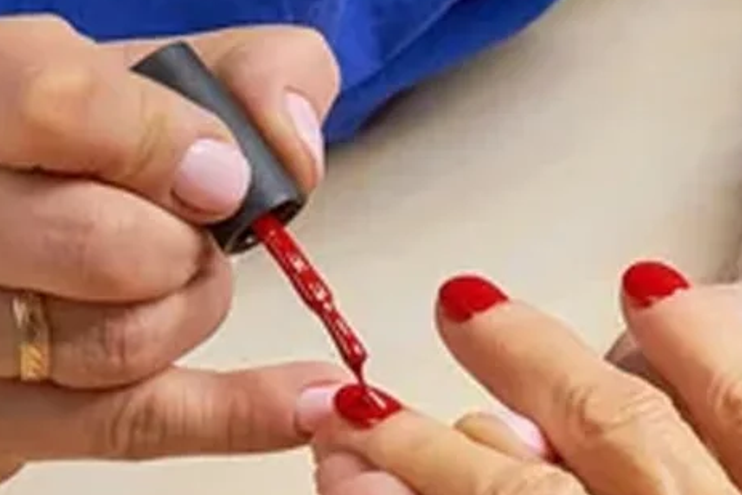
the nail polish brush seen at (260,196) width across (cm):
1.7
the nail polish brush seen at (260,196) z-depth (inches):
28.7
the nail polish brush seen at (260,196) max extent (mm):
70
